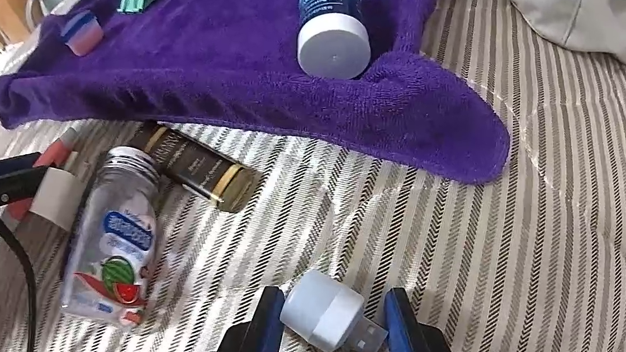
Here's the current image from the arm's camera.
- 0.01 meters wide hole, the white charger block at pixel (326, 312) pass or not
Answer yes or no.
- No
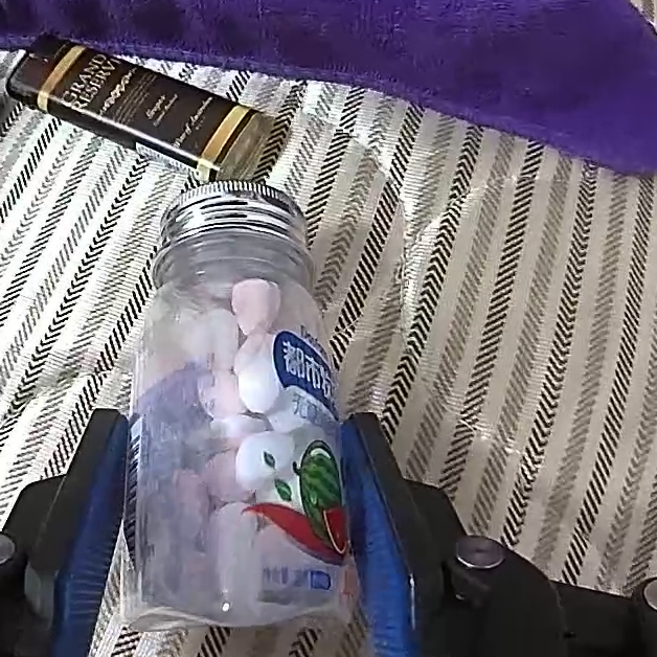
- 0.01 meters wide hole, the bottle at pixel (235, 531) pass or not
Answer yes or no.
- No
